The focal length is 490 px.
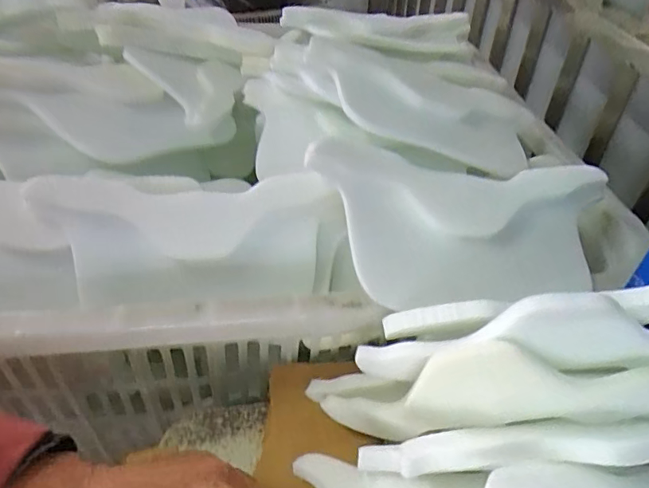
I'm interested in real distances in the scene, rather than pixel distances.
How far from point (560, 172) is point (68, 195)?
412mm

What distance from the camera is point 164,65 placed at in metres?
0.596

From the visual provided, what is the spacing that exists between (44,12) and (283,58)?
0.284m

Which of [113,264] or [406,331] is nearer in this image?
[406,331]

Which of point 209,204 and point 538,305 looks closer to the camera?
point 538,305

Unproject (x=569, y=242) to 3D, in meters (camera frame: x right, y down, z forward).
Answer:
(0.210, -0.002, 0.426)

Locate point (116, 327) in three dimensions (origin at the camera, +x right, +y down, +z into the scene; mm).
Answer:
(-146, 58, 344)

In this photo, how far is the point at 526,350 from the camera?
1.019ft

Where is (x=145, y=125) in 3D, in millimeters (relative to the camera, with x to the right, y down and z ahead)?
(-180, -119, 490)

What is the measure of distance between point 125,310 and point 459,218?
0.867 ft

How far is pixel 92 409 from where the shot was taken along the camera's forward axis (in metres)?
0.472

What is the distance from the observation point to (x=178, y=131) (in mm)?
483

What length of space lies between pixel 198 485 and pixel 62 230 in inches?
9.20

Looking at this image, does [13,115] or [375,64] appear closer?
[13,115]

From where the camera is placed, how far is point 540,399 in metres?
0.314

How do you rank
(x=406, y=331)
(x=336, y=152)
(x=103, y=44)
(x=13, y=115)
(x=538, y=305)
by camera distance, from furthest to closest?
1. (x=103, y=44)
2. (x=13, y=115)
3. (x=336, y=152)
4. (x=406, y=331)
5. (x=538, y=305)

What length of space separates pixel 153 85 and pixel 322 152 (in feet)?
0.789

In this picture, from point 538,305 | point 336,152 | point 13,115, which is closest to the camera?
point 538,305

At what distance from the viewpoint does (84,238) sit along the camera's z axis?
39.8 centimetres

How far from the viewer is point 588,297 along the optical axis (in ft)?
0.981

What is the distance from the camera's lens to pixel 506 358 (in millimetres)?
312

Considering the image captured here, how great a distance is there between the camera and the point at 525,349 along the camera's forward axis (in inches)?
12.22

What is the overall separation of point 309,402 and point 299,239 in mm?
135
